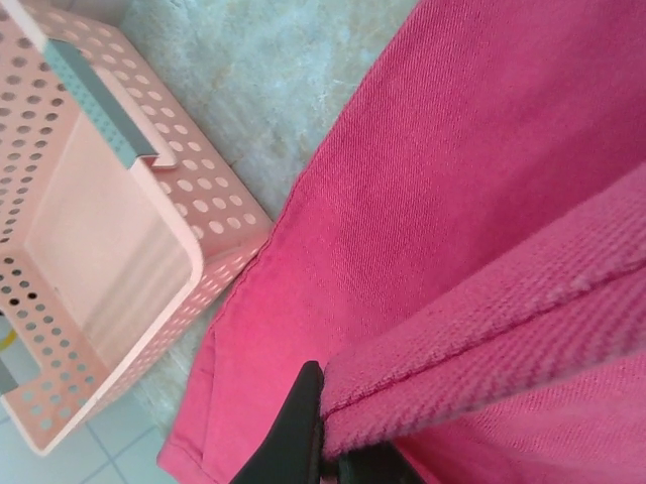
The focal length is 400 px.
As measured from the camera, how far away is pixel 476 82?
18.5 centimetres

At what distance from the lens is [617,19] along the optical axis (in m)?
0.16

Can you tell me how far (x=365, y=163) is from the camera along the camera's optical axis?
221mm

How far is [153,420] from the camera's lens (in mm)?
386

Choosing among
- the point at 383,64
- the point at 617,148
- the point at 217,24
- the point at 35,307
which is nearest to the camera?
the point at 617,148

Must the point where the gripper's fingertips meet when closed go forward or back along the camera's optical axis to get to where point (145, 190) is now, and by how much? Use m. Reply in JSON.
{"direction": "forward", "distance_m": 0.094}

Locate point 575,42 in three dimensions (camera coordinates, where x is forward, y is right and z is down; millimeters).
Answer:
(164, 106, -85)

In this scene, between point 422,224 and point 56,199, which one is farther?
point 56,199

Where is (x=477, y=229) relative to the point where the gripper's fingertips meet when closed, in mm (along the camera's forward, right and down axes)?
(104, 77, -41)

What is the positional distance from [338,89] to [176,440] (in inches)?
13.16

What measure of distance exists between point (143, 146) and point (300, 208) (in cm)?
9.4

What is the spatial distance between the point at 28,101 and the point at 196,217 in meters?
0.18

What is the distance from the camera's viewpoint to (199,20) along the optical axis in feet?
0.82

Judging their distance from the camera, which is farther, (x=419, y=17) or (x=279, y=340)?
(x=279, y=340)

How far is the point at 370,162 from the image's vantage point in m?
0.22

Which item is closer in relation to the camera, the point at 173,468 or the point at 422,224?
the point at 422,224

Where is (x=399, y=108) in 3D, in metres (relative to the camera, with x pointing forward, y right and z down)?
(0.205, 0.040, -0.071)

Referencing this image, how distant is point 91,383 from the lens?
37.6cm

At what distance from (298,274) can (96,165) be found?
0.20 metres

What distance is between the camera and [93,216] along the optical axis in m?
0.34

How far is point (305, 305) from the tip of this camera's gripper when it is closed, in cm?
16.9

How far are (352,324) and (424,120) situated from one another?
128 millimetres

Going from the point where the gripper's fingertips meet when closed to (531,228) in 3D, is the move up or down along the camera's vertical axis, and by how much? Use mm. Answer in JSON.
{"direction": "up", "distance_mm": 41}

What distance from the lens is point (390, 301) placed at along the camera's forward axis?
0.769 ft

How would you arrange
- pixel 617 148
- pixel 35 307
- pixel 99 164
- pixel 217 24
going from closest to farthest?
pixel 617 148 < pixel 217 24 < pixel 99 164 < pixel 35 307

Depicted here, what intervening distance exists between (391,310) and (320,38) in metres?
0.16

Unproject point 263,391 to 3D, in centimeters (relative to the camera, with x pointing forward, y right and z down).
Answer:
(30.2, -4.4, 11.2)
